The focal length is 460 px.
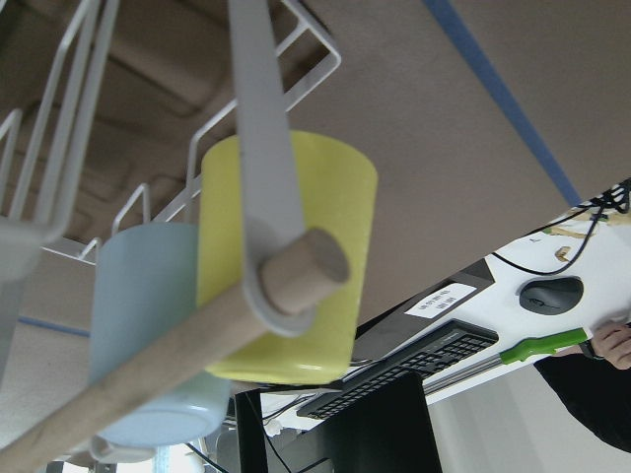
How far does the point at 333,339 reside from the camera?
0.148 metres

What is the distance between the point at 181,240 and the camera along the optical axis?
0.198 m

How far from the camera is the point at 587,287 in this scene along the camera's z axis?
2.478ft

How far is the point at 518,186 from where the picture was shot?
13.94 inches

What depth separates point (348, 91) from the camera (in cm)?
26.1

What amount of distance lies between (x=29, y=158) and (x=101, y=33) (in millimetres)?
61

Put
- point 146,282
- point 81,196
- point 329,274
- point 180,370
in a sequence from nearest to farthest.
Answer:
point 329,274 < point 180,370 < point 146,282 < point 81,196

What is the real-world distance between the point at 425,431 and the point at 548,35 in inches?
16.60

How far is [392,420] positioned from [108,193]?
43.1 cm

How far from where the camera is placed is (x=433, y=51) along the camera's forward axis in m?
0.250

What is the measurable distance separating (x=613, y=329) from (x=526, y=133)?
0.747 meters

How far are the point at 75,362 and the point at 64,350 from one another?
2.9 centimetres

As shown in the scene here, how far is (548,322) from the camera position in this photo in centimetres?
84.7

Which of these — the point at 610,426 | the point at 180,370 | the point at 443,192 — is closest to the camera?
the point at 180,370

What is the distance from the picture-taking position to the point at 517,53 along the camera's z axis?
10.21 inches

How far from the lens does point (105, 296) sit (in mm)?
193

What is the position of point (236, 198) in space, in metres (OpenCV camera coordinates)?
(-0.026, -0.012, 0.147)

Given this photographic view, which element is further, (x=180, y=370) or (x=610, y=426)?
(x=610, y=426)

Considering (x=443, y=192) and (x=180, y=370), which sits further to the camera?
(x=443, y=192)

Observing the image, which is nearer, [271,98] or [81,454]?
[271,98]

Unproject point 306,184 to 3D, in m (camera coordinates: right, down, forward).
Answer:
(-0.003, -0.017, 0.150)

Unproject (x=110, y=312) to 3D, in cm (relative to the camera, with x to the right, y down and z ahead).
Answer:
(-8.4, 3.2, 18.6)

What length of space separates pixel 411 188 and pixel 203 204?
20.8 cm
